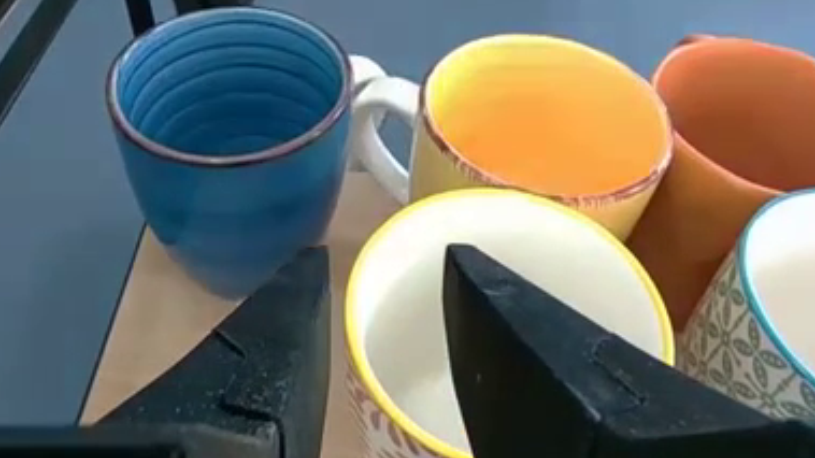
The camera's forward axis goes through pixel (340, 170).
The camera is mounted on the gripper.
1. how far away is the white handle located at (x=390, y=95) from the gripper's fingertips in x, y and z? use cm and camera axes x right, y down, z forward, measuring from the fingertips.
[1.1, -4.4, 16.7]
